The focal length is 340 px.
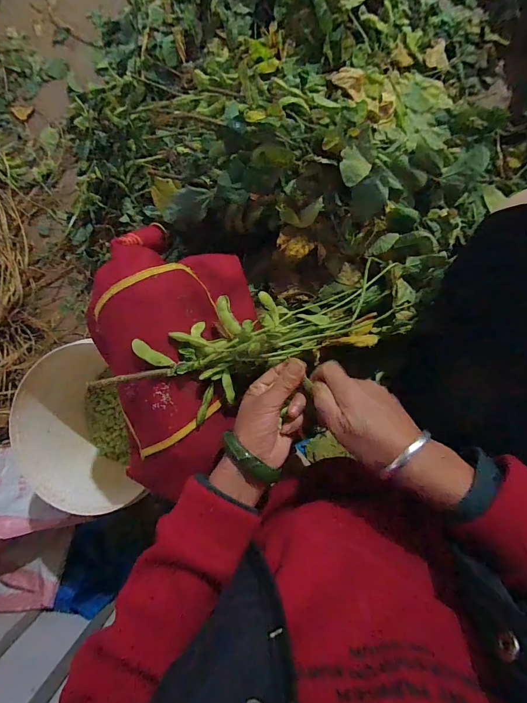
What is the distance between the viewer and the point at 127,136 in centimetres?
68.7

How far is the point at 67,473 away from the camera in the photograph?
1.916 ft

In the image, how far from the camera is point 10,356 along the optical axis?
80.7 centimetres

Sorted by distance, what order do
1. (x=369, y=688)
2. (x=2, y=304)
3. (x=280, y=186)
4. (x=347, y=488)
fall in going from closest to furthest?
1. (x=369, y=688)
2. (x=347, y=488)
3. (x=280, y=186)
4. (x=2, y=304)

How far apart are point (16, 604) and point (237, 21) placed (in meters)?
1.226

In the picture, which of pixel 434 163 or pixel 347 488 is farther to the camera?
pixel 434 163

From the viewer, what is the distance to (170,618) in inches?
11.06

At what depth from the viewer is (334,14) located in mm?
562

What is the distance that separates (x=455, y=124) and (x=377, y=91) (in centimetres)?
14.3

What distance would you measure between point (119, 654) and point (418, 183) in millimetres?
602

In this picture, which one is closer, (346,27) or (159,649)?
(159,649)

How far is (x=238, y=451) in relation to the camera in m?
0.319

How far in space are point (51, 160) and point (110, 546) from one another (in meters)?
0.950

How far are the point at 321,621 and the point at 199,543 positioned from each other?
0.128 m

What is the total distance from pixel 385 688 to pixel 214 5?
86.3 centimetres

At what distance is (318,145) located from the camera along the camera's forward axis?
41.5 centimetres

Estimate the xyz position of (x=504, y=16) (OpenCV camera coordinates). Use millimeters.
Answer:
(503, -706, 735)

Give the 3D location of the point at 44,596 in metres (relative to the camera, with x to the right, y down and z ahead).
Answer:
(-0.466, 0.516, 0.702)

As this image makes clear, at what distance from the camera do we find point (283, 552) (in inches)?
11.57

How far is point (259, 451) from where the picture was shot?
32.5 centimetres

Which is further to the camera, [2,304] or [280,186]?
[2,304]

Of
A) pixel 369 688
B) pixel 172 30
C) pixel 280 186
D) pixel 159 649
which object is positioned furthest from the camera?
pixel 172 30

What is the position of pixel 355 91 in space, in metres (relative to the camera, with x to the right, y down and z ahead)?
(0.130, -0.378, 0.493)
